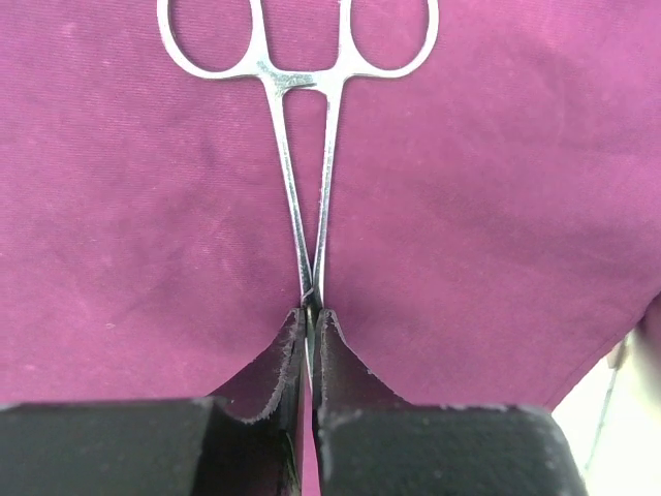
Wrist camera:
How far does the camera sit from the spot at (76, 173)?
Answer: roughly 12.2 centimetres
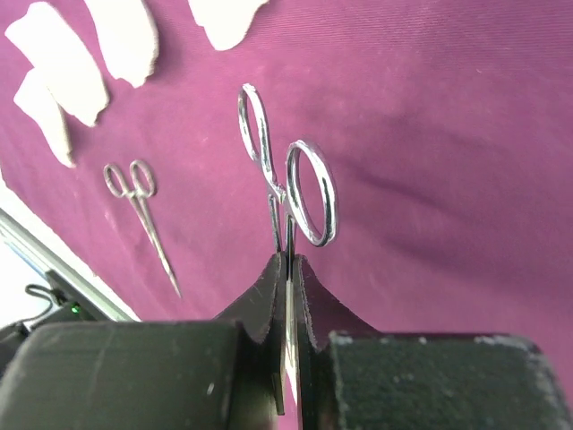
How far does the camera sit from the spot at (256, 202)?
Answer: roughly 19.9 centimetres
